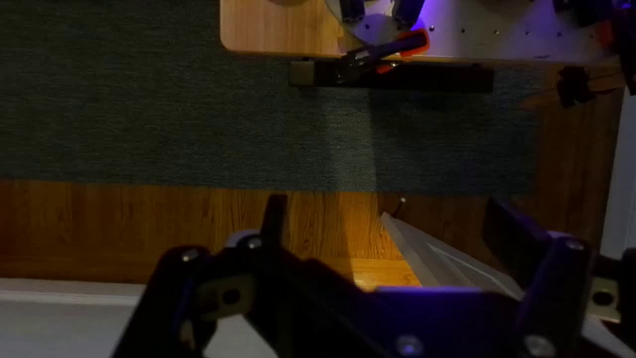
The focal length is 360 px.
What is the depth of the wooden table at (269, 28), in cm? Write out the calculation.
Physical span ~ 15.9 cm
Edges: (219, 28), (343, 28)
Span in pixels = 343 - 219 = 124 px
Distance = focal length * physical span / span in pixels = 360 * 15.9 / 124 = 46.2 cm
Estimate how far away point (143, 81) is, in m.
1.298
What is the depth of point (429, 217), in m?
1.376
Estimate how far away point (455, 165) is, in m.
1.352
